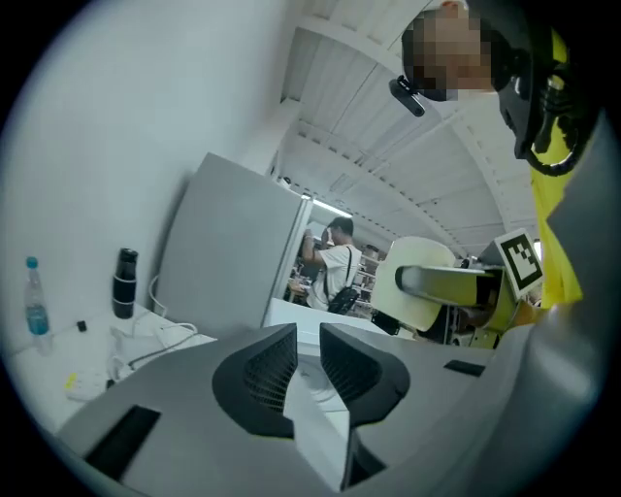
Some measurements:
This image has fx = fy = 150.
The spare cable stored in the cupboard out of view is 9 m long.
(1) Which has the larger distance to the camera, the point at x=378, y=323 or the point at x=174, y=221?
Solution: The point at x=378, y=323.
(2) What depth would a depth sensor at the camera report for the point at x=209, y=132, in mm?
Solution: Around 542 millimetres.
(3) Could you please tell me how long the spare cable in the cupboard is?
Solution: It is 9 m long.
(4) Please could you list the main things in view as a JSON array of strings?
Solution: ["clear bottle with a blue cap", "black bottle", "white cable", "large grey panel", "black gripper jaws", "person in a white top with a black bag", "person with a blurred face", "pale chair", "black-and-white square marker", "yellow fabric"]
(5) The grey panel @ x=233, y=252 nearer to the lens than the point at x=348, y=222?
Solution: Yes.
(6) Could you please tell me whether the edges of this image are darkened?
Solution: Yes, the corners are dark, as in a round fisheye view.
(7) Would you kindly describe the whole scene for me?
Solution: This is a wide, round view of an indoor space with white walls and a ribbed white ceiling, with dark gripper jaws in the foreground. Bottles and a white cable sit on a white surface to the left, beside a large grey panel. One person stands in the background with a black bag, and another, whose face is pixelated, is at the upper right.
